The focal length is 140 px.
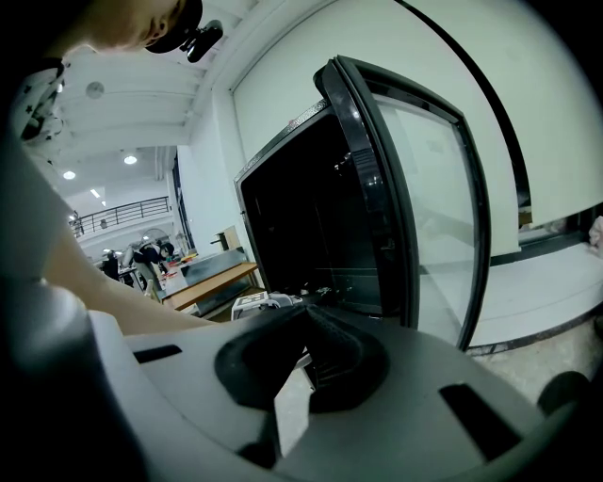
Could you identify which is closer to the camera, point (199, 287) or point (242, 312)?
point (242, 312)

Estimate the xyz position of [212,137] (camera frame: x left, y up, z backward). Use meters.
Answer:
(0.950, 1.028, -1.139)

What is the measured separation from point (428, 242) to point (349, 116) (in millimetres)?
673

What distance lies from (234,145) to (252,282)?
129.6 centimetres

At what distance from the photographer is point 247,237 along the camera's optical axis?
1134mm

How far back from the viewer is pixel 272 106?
864mm

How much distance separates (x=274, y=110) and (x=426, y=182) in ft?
3.679

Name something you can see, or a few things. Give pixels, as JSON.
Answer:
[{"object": "mezzanine railing", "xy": [122, 209]}]

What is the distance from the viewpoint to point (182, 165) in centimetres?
208.5

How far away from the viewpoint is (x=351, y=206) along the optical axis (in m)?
0.495

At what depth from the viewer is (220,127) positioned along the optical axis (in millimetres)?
1048

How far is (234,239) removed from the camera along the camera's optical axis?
1222 millimetres

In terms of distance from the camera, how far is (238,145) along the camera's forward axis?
117.9 centimetres

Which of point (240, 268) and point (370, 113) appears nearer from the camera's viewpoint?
point (370, 113)

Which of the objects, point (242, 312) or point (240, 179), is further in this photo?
point (240, 179)

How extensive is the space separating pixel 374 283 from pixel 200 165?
7.132 ft

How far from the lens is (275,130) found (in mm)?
915

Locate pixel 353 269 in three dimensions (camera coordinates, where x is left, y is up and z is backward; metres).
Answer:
(-0.200, -0.131, -0.553)
